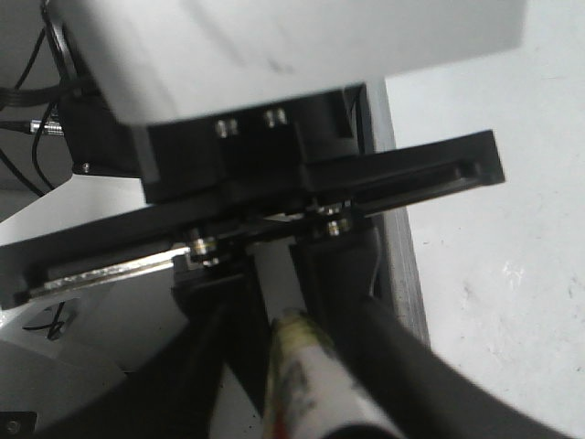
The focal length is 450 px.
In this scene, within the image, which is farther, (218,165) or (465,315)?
(465,315)

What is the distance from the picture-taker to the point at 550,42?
34.8 cm

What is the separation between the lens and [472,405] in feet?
0.225

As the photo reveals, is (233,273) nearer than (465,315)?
Yes

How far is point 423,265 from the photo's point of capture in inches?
12.59

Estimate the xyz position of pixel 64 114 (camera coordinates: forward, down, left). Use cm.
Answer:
(25.6, -5.4, 13.1)

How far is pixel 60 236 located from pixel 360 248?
0.261 feet

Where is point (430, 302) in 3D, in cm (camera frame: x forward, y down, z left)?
(30.3, 6.2, -9.0)

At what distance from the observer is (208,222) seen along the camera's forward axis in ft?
0.379

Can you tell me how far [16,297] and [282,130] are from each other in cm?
7.5

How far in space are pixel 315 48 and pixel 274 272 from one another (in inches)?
3.16

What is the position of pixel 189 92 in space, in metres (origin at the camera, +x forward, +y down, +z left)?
(0.077, -0.020, 0.018)

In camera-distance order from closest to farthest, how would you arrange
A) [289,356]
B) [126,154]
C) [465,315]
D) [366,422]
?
[366,422] → [289,356] → [126,154] → [465,315]

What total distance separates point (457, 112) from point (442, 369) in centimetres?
33.0

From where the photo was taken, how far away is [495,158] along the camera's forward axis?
15.4cm

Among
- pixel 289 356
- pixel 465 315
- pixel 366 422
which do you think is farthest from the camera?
pixel 465 315

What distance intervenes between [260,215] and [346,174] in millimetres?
26

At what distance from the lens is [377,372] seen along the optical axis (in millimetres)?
96

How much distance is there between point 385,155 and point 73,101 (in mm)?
197

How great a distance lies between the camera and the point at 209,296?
11.4 centimetres

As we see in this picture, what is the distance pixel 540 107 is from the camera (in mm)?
326

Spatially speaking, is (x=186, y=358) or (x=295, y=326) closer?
(x=186, y=358)

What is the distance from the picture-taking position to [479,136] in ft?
0.502
